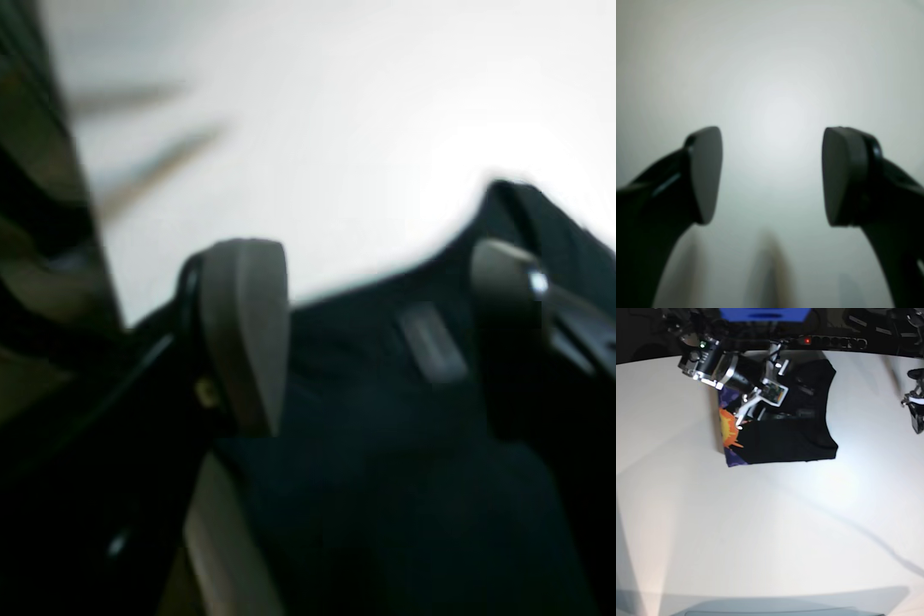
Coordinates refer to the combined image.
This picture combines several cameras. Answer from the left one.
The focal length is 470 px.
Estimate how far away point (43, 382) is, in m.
1.009
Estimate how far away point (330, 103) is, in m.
0.326
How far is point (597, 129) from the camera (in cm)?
31.6
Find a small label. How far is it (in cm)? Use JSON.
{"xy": [432, 342], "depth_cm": 24.3}
